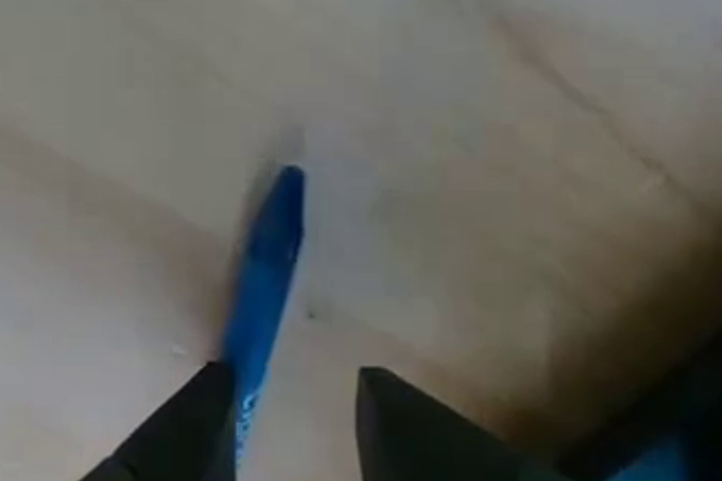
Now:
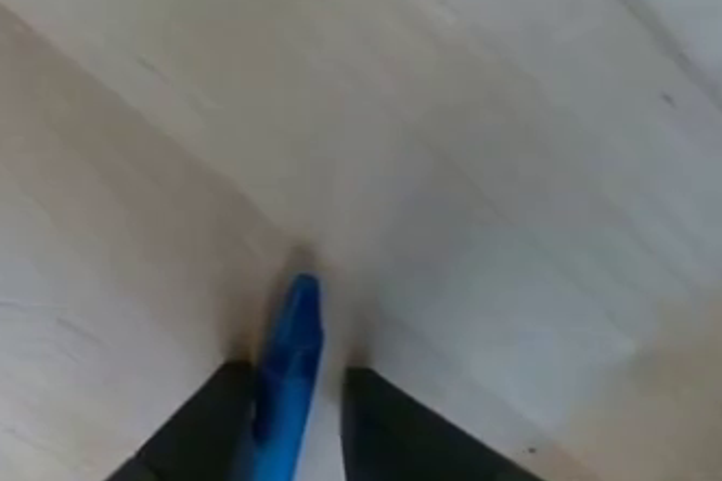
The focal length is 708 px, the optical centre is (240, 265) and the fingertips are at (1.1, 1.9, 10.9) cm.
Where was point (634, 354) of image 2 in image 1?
[382, 197]
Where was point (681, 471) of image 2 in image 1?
[466, 315]
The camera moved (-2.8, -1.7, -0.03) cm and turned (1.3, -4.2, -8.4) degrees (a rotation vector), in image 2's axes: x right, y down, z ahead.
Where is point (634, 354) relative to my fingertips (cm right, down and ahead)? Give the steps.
In image 1: (382, 197)
Lens distortion: small
Without the rotation = (382, 197) rotated by (-1.3, 4.2, 8.4) degrees = (444, 238)
Disparity in x = 444 - 634 = -190 px
Pixels from centre = 444 - 240 = 204 px
Depth = (focal length * move right - pixels from centre * move ahead) / disparity = (708 * (-2.8) - 204 * (-0.03)) / (-190) = (-1982.4 - (-6.12)) / (-190) = -1976.28 / (-190) = 10.4 cm
Right of the camera = (x - centre x) * depth / focal length = (634 - 240) * 10.4 / 708 = 5.8 cm
Down from the camera = (y - centre y) * depth / focal length = (354 - 265) * 10.4 / 708 = 1.3 cm
Offset = (right, down, depth) - fingertips = (5.8, 1.3, 10.4) - (1.1, 1.9, 10.9) = (4.7, -0.6, -0.5) cm
Is that point where the fingertips would close? maybe
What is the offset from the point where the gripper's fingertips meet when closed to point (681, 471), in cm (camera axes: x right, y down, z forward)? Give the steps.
In image 1: (466, 315)
Lens distortion: small
Without the rotation = (466, 315) rotated by (-1.3, 4.2, 8.4) degrees = (514, 370)
Disparity in x = 514 - 681 = -167 px
Pixels from centre = 514 - 240 = 274 px
Depth = (focal length * move right - pixels from centre * move ahead) / disparity = (708 * (-2.8) - 274 * (-0.03)) / (-167) = (-1982.4 - (-8.22)) / (-167) = -1974.18 / (-167) = 11.8 cm
Right of the camera: about 7.5 cm
Down from the camera: about 3.5 cm
Offset = (right, down, depth) - fingertips = (7.5, 3.5, 11.8) - (1.1, 1.9, 10.9) = (6.4, 1.6, 0.9) cm
Is that point where the fingertips would close? no
